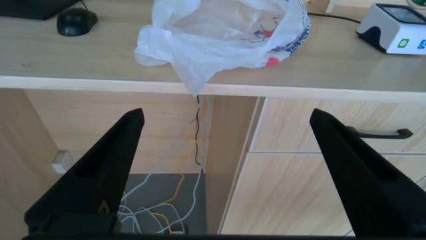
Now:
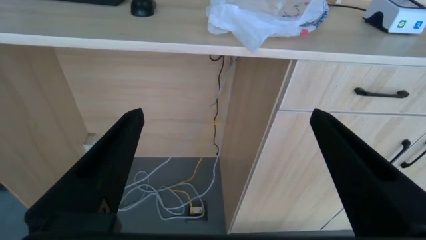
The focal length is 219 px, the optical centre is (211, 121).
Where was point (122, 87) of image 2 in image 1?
[91, 103]
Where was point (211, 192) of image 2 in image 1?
[193, 214]
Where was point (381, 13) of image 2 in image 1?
[378, 29]
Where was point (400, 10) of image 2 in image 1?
[401, 26]
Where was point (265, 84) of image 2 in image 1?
[237, 113]
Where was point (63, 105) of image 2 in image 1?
[22, 123]
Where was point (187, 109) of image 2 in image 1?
[165, 125]
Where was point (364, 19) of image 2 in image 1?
[357, 33]
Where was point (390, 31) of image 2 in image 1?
[389, 51]
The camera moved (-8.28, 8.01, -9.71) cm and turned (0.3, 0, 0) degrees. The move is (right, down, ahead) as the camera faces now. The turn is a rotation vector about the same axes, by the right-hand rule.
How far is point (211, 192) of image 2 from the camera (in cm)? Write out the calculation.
In image 1: (193, 214)
Lens distortion: small
With the camera's turn undone = (193, 214) rotated by (-0.3, 0, 0) degrees = (193, 215)
Parallax in y = 215 − 192 = 23 px
Pixels from centre = 215 − 121 = 94 px
Depth = (focal length × move down − pixels from centre × move ahead) / parallax = (219 × 8.01 − 94 × (-9.71)) / 23 = (1754.19 − (-912.74)) / 23 = 2666.93 / 23 = 116.0 cm
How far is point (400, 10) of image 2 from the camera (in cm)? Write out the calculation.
In image 1: (401, 26)
Lens distortion: small
With the camera's turn undone = (401, 26) rotated by (-0.3, 0, 0) degrees = (401, 27)
Parallax in y = 27 − 10 = 17 px
Pixels from centre = 27 − 121 = -94 px
Depth = (focal length × move down − pixels from centre × move ahead) / parallax = (219 × 8.01 − (-94) × (-9.71)) / 17 = (1754.19 − 912.74) / 17 = 841.45 / 17 = 49.5 cm
